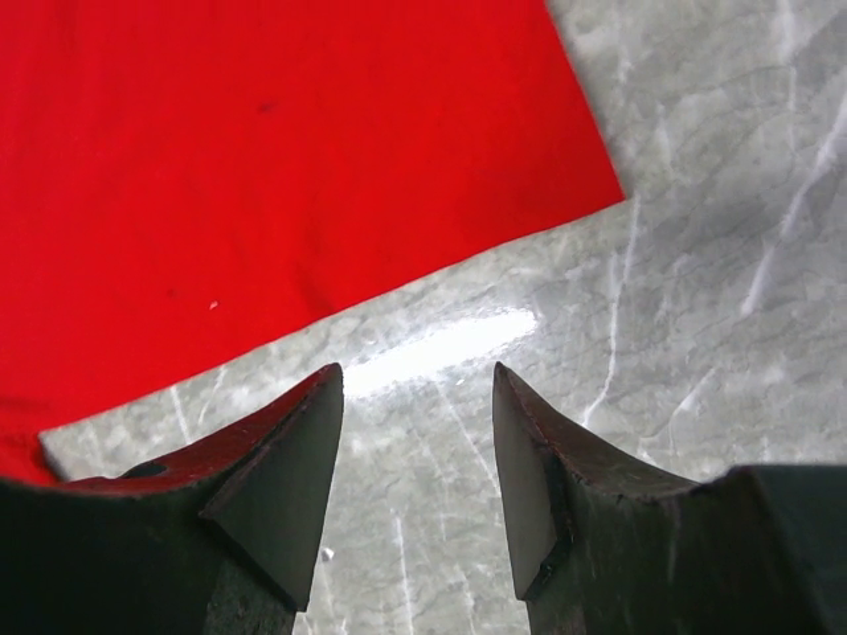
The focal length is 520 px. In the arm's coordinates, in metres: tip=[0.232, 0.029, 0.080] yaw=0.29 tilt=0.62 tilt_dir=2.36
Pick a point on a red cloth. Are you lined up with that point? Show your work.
Red cloth: at (230, 171)
Spot straight below the gripper: (481, 304)
Gap right in the image: about -0.112 m
Gap up in the image: about 0.051 m
Image right, in the arm's axes = (cos(yaw), sin(yaw)) = (cos(0.29), sin(0.29)) = (0.958, 0.286)
Image up, in the arm's axes = (-sin(yaw), cos(yaw)) = (-0.286, 0.958)
Move = gap right * image right + gap up * image up = -0.112 * (0.958, 0.286) + 0.051 * (-0.286, 0.958) = (-0.122, 0.017) m
Target = tip + move = (0.232, 0.029) + (-0.122, 0.017) = (0.110, 0.046) m
Length of the move = sqrt((-0.122)^2 + 0.017^2) = 0.123 m
Lined up (within 0.02 m)? 0.123 >= 0.02, so no
